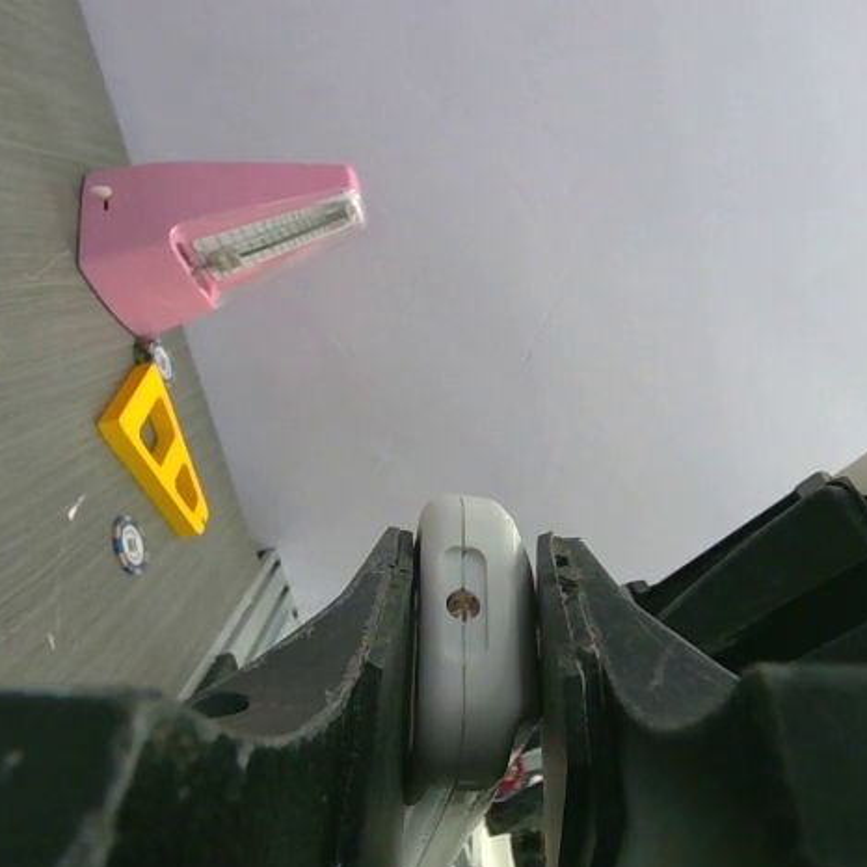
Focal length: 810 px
Longest side of the orange block at (140, 426) — how long?
12.0 centimeters or so.

